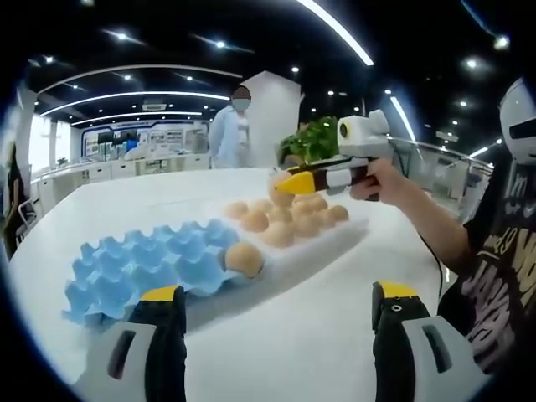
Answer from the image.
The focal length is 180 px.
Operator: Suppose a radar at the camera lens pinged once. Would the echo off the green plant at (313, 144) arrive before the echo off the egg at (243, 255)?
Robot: No.
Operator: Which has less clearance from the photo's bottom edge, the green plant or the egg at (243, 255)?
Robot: The egg.
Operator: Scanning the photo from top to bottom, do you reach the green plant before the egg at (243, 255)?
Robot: Yes.
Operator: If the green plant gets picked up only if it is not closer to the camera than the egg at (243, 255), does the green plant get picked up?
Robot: Yes.
